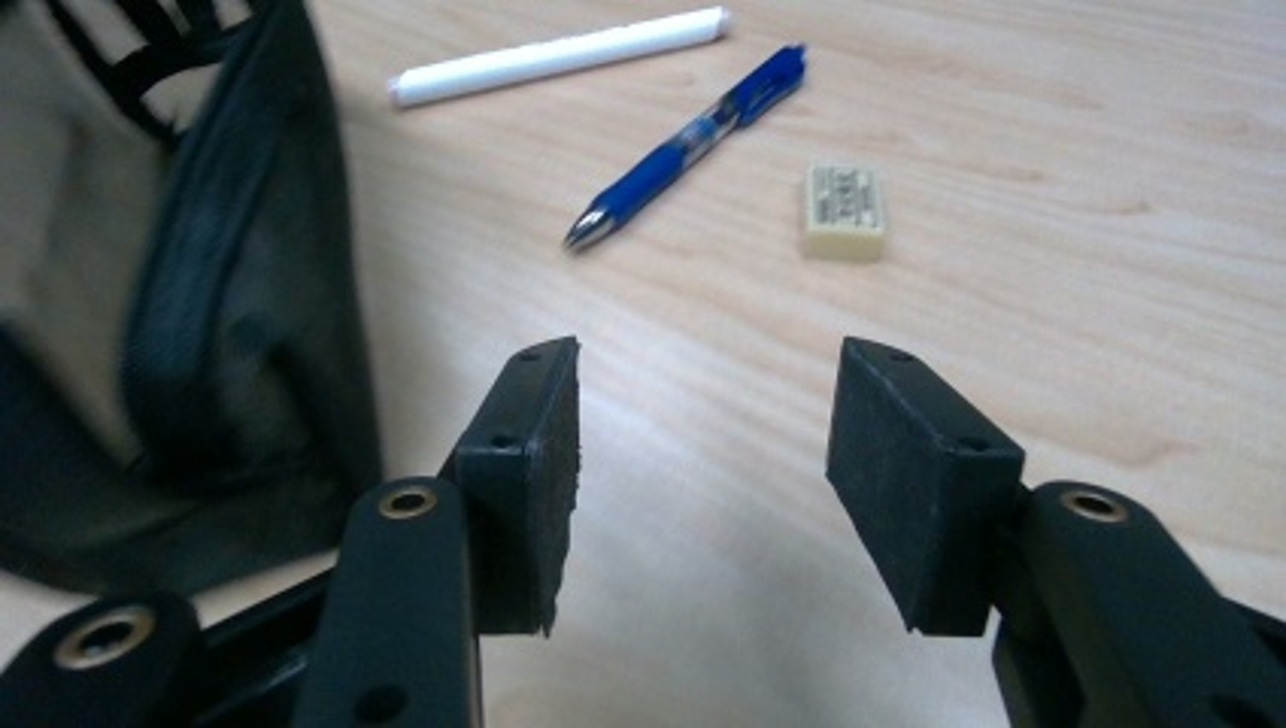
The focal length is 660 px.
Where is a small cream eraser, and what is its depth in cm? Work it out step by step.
Position in the image: (841, 189)
Edge pixels: (803, 210), (879, 214)
Span in pixels = √((879 − 803)² + (214 − 210)²) = 76 px
Physical span ≈ 2.2 cm
Distance = focal length × physical span / span in pixels = 660 × 2.2 / 76 = 19.1 cm
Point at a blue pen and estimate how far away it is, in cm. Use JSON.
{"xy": [774, 80], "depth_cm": 25.3}
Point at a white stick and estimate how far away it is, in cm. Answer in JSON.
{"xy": [483, 71], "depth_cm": 25.9}
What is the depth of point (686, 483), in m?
0.154
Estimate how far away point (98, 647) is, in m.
0.054
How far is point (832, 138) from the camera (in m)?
0.241
